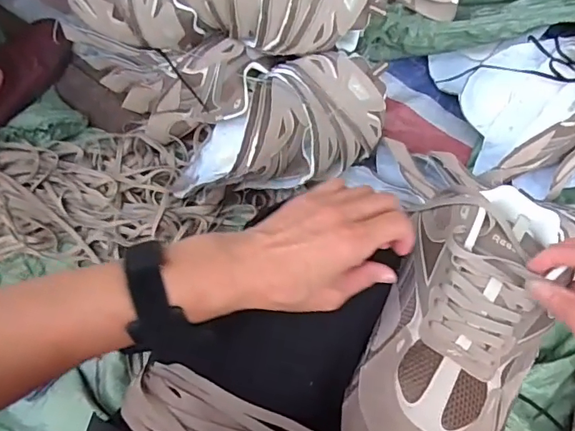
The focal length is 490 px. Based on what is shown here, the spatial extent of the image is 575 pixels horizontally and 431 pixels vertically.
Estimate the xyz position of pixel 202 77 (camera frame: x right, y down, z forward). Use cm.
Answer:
(-12.1, -19.9, 69.8)

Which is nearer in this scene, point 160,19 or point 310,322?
point 310,322

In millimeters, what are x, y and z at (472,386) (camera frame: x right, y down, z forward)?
(139, 127, 367)

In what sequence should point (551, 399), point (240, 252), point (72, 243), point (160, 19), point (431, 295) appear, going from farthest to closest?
point (72, 243) > point (551, 399) > point (160, 19) > point (431, 295) > point (240, 252)

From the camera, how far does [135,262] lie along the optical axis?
0.309 metres

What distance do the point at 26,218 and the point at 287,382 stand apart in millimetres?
558

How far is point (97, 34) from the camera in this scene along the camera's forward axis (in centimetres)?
71.4

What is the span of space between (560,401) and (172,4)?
80.5 cm

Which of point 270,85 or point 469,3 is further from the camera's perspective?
point 469,3

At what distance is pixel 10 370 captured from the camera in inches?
10.98

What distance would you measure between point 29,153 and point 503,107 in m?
0.754

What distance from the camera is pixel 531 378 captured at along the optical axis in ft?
2.353

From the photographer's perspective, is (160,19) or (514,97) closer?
(160,19)

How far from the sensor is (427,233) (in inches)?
16.69

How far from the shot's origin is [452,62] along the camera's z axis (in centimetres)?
80.0

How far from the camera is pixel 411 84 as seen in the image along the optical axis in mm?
836

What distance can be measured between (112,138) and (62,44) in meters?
0.195

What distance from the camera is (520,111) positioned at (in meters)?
0.726

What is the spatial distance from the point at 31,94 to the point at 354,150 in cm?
54.5

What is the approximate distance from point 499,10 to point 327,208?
566 millimetres

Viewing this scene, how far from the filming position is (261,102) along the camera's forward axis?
2.126 ft

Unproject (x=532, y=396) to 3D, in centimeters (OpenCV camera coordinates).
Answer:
(36.1, 26.6, 71.8)

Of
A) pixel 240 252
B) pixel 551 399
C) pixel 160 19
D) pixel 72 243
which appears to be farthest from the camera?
pixel 72 243
